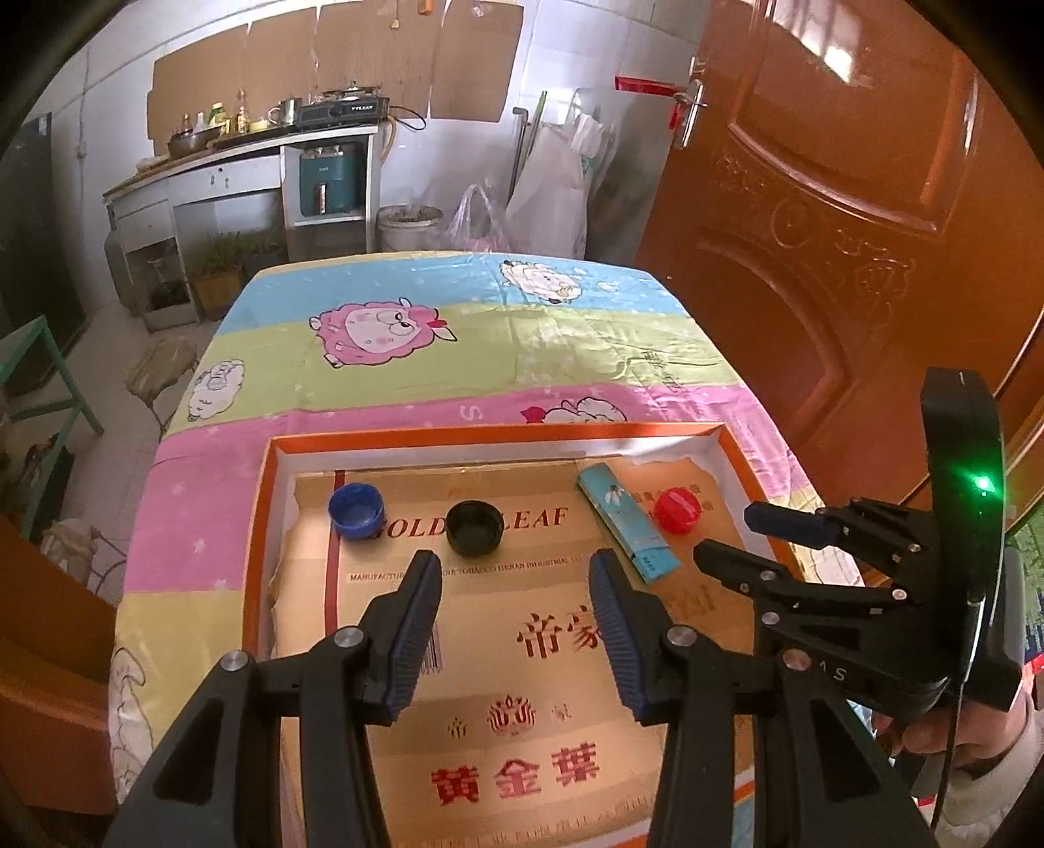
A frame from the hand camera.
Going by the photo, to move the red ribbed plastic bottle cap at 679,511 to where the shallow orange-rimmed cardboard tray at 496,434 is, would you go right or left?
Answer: Left.
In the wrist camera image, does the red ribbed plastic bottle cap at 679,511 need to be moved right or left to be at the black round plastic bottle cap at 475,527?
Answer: Left.
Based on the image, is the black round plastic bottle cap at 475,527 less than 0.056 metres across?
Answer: Yes.
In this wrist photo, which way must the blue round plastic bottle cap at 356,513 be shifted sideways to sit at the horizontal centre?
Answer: Right.
